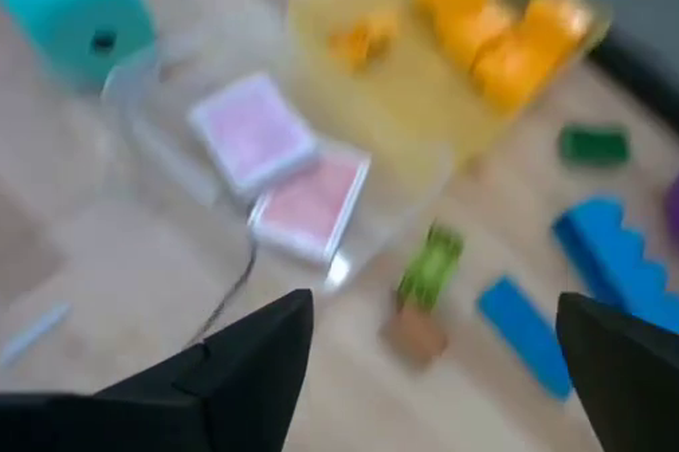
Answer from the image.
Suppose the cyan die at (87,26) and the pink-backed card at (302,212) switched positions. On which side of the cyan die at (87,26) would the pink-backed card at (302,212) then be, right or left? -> left
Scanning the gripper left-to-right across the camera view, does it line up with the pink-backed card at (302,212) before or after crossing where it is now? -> before
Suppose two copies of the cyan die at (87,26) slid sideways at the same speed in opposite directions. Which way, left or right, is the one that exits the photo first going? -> left
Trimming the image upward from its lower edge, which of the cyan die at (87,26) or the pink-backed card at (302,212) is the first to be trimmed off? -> the pink-backed card
